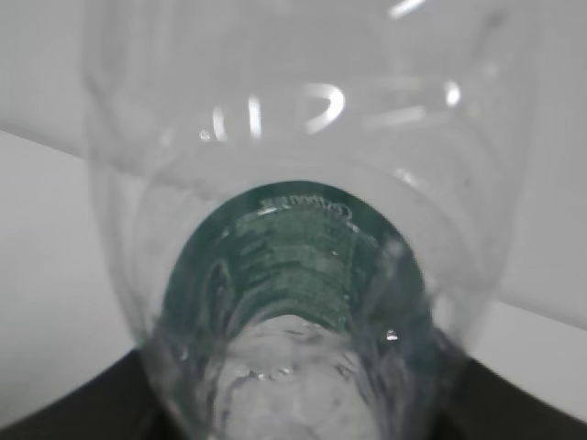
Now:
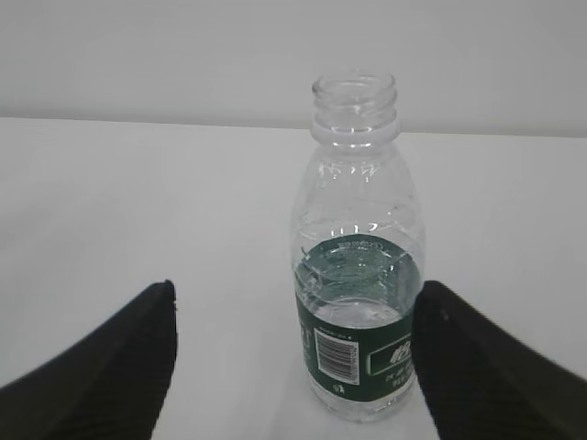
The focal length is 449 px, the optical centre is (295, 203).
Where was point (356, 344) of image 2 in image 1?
out of view
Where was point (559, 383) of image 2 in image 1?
on the gripper
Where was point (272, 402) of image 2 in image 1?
out of view
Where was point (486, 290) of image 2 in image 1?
out of view
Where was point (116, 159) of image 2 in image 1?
[40, 196]
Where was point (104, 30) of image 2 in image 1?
[74, 60]
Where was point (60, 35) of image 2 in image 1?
[25, 50]
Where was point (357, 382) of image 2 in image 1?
out of view
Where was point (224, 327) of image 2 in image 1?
out of view
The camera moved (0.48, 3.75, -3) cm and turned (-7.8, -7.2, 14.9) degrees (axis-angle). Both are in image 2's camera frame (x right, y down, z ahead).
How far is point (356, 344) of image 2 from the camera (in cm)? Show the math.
Match in image 1: out of view, so can't triangulate
Depth by eye ≈ 19.2 cm
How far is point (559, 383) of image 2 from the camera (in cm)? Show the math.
Match in image 1: it moves with the camera, so can't triangulate
Depth by eye ≈ 7.2 cm
